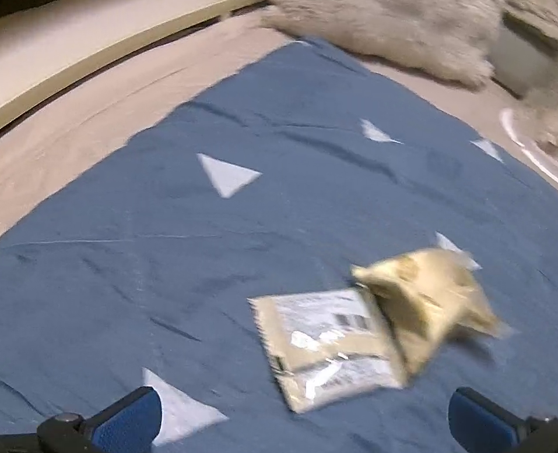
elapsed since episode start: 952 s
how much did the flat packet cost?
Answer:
Can't tell from the photo.
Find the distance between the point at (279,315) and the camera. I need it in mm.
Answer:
227mm
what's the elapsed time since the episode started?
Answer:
It's been 952 s since the episode started.
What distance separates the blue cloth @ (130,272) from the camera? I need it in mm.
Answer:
223mm
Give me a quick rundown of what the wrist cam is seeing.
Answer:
A blue cloth with white triangles is spread out, with a flat packet and a crumpled gold-coloured wrapper or packet lying on it. Something grey and fluffy sits at the top edge, next to a beige surface. Two dark gripper tips with blue parts show at the bottom corners.
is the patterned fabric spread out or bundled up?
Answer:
It's spread out mostly flat, with some creases.
